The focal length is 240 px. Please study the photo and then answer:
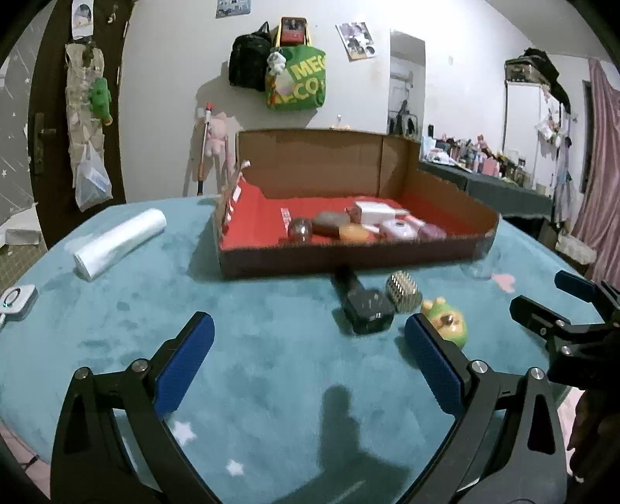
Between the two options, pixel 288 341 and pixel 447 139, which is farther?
pixel 447 139

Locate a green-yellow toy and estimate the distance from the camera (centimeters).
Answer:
[450, 324], 13.9 centimeters

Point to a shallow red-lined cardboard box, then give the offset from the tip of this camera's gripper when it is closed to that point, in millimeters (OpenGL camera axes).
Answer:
(349, 258), offset (41, 24, -103)

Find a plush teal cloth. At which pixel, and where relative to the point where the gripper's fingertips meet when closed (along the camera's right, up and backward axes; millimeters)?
(271, 368), offset (-24, -46, -12)

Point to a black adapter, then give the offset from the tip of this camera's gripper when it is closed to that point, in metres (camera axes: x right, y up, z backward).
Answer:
(368, 310), offset (0.046, -0.013, -0.042)

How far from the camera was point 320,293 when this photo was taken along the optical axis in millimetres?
217

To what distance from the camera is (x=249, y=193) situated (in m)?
0.390

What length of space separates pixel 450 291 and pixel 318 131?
352mm

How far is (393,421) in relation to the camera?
10.7cm

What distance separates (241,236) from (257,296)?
0.087 metres

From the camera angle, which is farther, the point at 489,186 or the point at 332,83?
the point at 332,83

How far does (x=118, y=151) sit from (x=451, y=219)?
172.0cm

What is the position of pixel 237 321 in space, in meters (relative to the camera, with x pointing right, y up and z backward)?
(-0.056, -0.059, -0.179)

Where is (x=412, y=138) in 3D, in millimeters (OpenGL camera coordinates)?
(729, 755, -1426)

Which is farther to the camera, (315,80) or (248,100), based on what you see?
(248,100)

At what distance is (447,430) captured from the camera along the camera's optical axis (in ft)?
0.310

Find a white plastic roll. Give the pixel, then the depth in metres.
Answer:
(120,242), 0.241 metres

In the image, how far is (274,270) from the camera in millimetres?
230

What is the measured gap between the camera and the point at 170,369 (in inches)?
2.54

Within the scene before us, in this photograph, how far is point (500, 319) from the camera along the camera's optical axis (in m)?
0.176

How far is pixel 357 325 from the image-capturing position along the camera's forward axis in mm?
170

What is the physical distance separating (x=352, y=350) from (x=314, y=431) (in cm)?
6.8
